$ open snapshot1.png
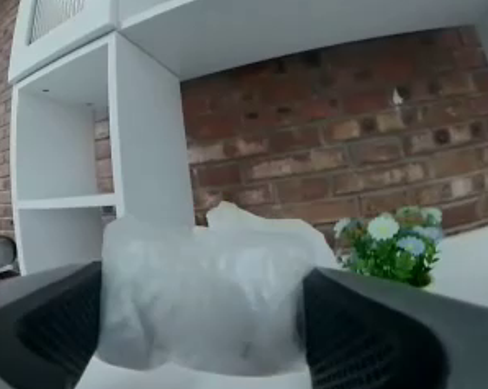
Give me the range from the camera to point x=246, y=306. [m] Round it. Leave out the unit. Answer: 0.09
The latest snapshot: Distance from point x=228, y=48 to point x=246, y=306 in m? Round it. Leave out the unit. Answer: 0.44
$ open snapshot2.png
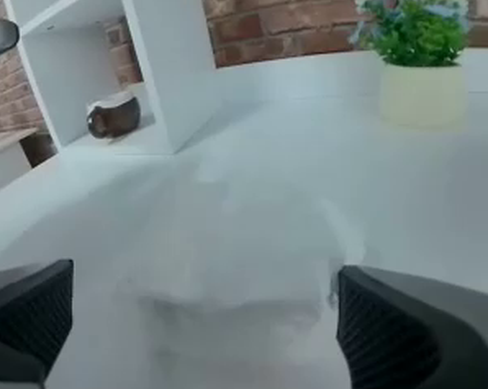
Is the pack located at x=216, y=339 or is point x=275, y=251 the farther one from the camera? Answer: point x=275, y=251
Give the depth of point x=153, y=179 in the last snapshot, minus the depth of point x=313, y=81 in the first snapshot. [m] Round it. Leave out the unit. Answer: -0.25
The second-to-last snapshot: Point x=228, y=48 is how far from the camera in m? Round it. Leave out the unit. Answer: 0.40
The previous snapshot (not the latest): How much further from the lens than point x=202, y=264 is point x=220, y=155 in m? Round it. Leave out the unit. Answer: 0.50
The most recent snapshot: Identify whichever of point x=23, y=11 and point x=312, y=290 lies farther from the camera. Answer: point x=23, y=11
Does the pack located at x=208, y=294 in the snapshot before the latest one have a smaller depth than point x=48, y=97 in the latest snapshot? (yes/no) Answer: yes
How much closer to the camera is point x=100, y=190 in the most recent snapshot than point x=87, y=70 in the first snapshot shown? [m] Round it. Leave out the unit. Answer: 0.07
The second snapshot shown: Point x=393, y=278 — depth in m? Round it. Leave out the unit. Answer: 0.07
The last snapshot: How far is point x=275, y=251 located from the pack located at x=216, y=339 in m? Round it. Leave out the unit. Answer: 0.07
